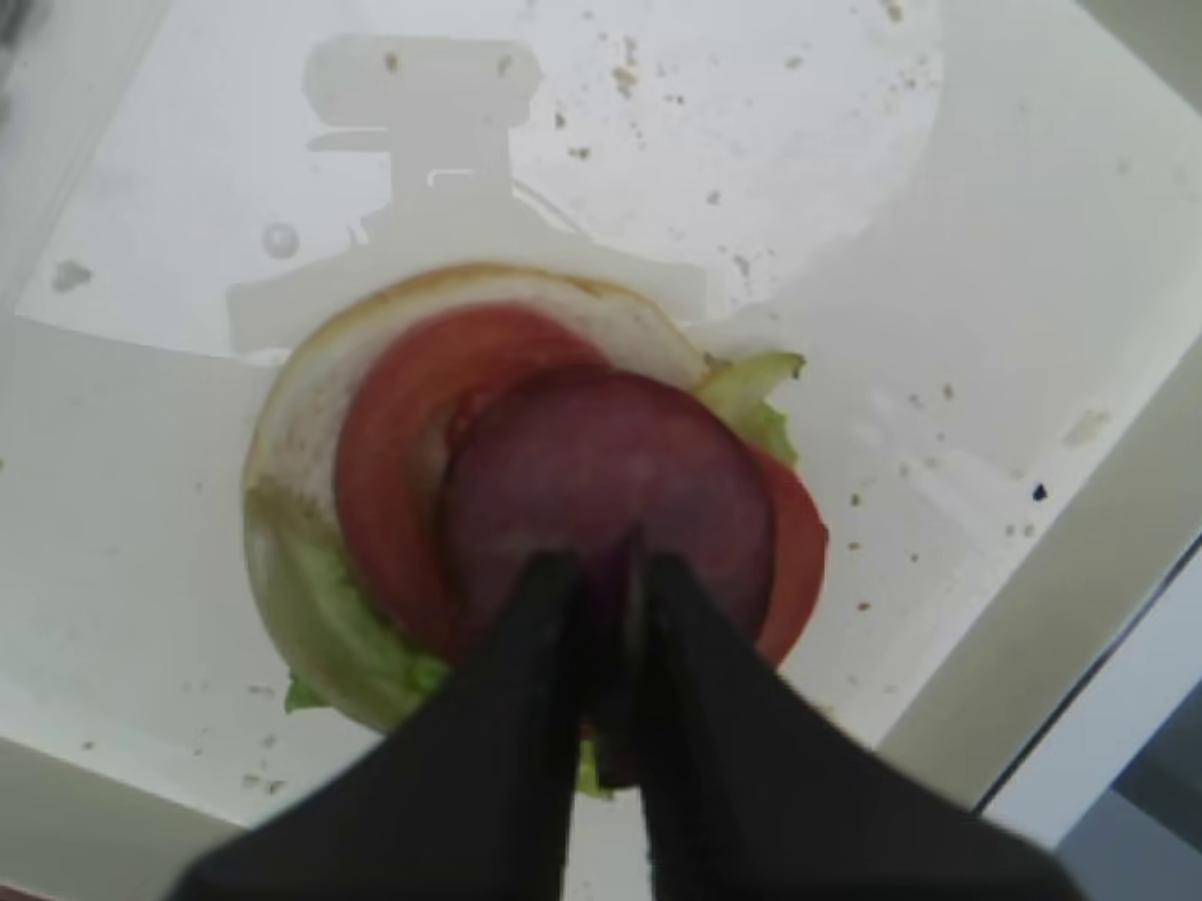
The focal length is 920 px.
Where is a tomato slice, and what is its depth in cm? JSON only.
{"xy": [389, 434], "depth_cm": 15.0}
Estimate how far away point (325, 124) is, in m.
0.159
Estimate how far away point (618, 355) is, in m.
0.158
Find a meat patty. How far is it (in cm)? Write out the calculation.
Position in the image: (603, 481)
Opposite edges: (442, 498), (771, 504)
Size in pixels = sqrt((771 - 442)^2 + (504 - 498)^2) = 329 px
True size: about 5.4 cm
Distance = focal length * true size / size in pixels = 920 * 5.4 / 329 = 15.1 cm
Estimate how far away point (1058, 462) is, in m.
0.204
